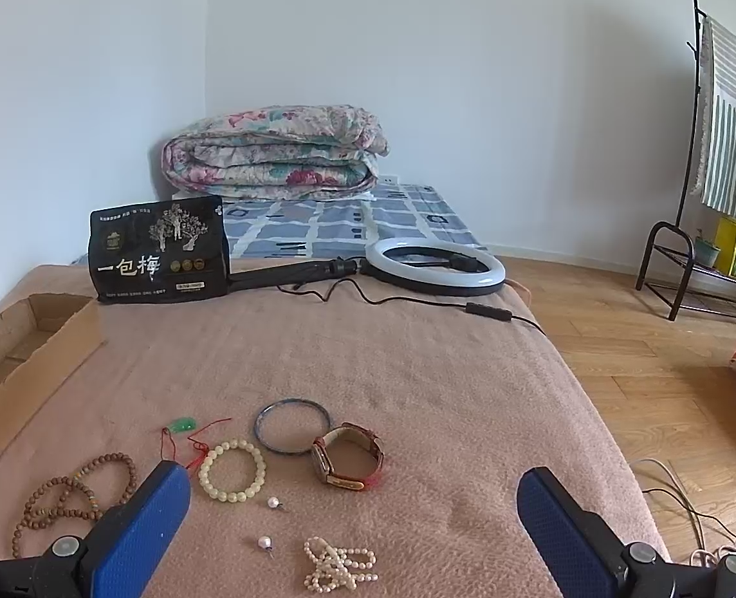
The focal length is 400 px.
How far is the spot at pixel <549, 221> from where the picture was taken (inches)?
70.3 inches
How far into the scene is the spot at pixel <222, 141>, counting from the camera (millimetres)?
1162 millimetres
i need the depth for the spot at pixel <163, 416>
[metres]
0.335 metres
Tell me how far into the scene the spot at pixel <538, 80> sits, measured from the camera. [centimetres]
150.2 centimetres
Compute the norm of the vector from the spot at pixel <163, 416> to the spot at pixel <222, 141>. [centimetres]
107.4 centimetres
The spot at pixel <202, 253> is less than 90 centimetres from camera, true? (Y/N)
Y
